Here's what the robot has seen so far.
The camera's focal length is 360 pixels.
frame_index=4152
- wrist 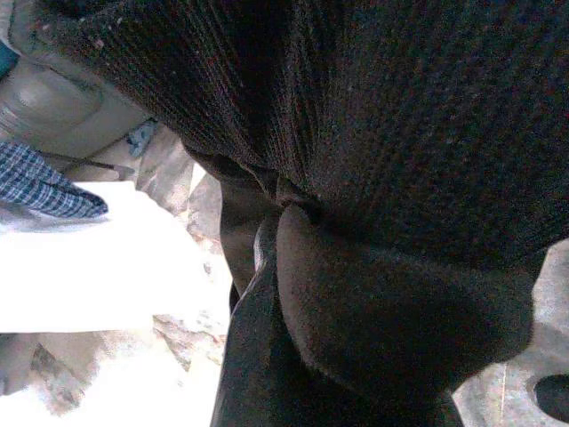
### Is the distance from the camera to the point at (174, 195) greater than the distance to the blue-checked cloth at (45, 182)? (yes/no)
yes

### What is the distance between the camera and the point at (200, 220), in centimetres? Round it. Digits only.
104

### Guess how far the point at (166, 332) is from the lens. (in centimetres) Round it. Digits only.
100

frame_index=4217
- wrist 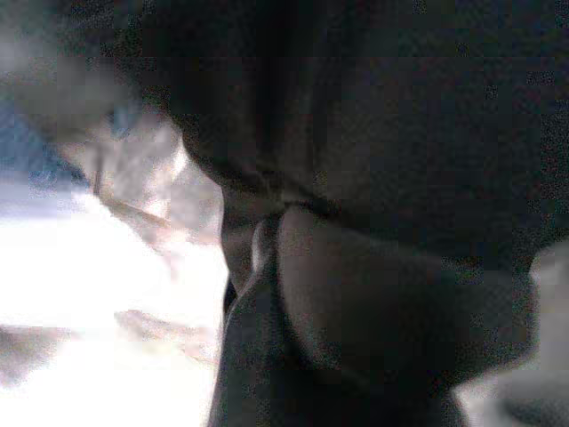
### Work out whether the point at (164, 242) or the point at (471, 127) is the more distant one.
point at (164, 242)

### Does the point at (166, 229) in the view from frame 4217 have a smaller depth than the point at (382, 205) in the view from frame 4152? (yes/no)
no

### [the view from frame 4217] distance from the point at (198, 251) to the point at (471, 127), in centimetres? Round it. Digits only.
92

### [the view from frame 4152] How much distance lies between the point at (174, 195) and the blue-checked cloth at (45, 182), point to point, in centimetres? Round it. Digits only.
48

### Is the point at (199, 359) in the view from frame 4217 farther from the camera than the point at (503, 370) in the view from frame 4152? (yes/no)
yes

